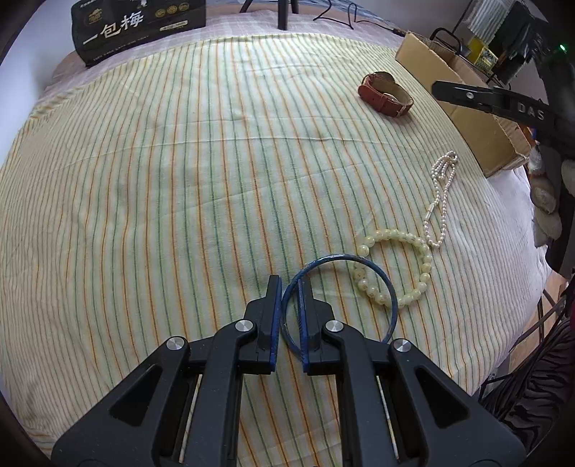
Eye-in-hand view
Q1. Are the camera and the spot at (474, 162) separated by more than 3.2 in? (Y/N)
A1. Y.

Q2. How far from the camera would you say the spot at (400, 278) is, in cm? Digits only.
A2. 13.4

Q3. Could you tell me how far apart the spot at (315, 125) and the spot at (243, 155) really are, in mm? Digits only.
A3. 65

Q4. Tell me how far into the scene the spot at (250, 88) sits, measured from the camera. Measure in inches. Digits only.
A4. 6.8

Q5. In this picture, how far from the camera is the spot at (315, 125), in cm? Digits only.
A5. 16.5

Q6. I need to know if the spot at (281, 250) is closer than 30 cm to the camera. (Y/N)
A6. Y.

